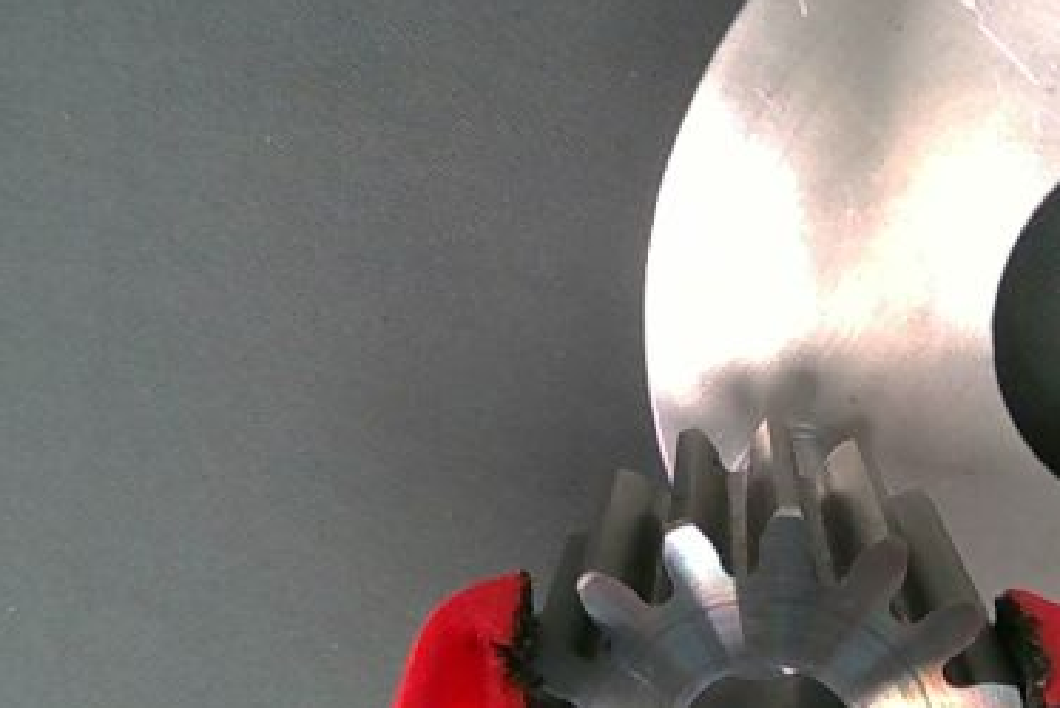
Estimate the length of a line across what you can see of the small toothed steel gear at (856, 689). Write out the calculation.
Actual size ≈ 3.5 cm
Endpoints: (571, 701), (1011, 684)
Size in pixels = √((1011 − 571)² + (701 − 684)²) = 440 px
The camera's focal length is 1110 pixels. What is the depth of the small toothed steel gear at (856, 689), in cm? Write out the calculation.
Depth = focal length × actual size ÷ size in pixels = 1110 × 3.5 ÷ 440 = 8.8 cm
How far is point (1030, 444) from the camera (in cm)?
14.2
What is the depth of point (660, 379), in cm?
13.6
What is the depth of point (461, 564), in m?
0.15
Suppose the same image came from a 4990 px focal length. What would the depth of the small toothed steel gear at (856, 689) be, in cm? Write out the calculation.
Depth = focal length × actual size ÷ size in pixels = 4990 × 3.5 ÷ 440 = 39.7 cm
